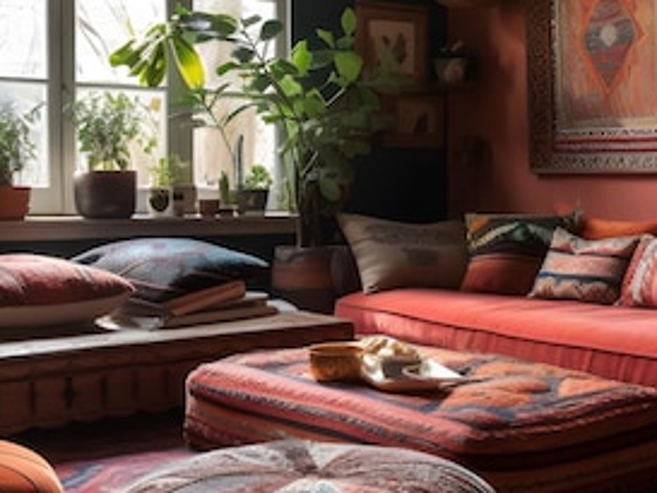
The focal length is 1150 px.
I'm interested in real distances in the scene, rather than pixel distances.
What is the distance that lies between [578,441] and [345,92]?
10.0 ft

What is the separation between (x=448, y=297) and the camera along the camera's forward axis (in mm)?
4984

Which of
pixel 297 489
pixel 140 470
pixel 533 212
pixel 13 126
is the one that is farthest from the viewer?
pixel 533 212

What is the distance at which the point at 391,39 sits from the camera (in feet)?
20.1

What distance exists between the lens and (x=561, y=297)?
481 cm

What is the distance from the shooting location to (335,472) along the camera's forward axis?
2.43m

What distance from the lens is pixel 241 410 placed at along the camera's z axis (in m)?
3.53

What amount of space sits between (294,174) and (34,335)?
180 cm

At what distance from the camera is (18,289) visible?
4.16 m

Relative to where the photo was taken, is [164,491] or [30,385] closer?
[164,491]

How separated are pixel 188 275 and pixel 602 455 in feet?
6.77

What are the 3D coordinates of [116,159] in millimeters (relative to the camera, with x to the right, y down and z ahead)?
(-931, -385, 5216)

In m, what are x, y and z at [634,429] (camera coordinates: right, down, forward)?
(0.83, 0.50, 3.08)

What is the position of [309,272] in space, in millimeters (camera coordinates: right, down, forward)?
(-84, 121, 5317)

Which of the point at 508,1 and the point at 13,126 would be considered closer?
the point at 13,126

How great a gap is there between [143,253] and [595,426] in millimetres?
2308

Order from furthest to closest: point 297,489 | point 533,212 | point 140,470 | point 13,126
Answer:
1. point 533,212
2. point 13,126
3. point 140,470
4. point 297,489

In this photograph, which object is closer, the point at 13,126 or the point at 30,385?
the point at 30,385

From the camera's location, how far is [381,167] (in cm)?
620

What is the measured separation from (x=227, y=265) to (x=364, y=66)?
5.89ft

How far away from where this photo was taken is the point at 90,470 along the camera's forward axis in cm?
372

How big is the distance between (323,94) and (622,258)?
2.00 metres

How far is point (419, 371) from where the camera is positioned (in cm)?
333
